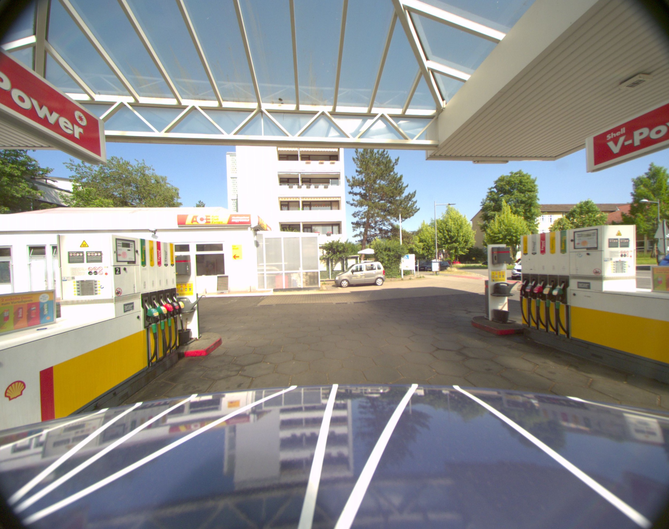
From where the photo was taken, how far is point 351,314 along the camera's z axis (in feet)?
25.7

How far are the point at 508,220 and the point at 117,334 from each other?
37298 millimetres

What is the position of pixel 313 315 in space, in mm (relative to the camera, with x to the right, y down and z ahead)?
(-739, 1636, 7985)

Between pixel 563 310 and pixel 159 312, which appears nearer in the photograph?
pixel 159 312

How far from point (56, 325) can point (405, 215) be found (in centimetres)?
2547

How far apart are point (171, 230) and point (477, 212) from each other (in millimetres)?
74472

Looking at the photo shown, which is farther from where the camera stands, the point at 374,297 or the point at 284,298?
the point at 284,298

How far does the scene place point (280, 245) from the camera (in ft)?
44.9

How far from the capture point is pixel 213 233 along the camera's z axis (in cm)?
1282

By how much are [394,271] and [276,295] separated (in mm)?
10221

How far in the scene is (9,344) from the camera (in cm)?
196

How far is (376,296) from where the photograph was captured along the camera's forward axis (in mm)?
11656

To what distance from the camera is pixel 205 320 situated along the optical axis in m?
7.61

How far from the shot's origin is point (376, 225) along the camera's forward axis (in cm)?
3013

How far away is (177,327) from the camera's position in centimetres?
382

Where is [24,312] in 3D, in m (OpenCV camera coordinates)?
(-2.79, 0.41, 2.10)

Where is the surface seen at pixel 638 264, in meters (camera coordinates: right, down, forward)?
(4.15, -0.04, 3.23)

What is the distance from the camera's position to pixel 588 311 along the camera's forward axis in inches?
133

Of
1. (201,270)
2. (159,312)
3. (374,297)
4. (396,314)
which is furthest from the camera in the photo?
(201,270)

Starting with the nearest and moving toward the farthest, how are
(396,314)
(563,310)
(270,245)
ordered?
(563,310) → (396,314) → (270,245)

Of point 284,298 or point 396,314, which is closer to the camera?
point 396,314

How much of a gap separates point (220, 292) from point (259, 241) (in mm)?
3540

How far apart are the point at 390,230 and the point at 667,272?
25.8 m
